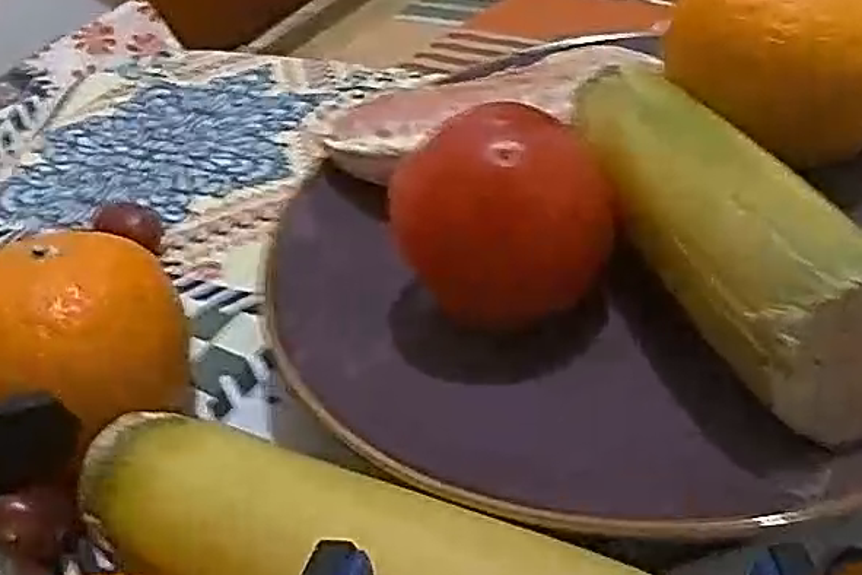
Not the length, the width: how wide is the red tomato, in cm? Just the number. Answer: 4.3
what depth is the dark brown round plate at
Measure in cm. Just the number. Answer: 17.5
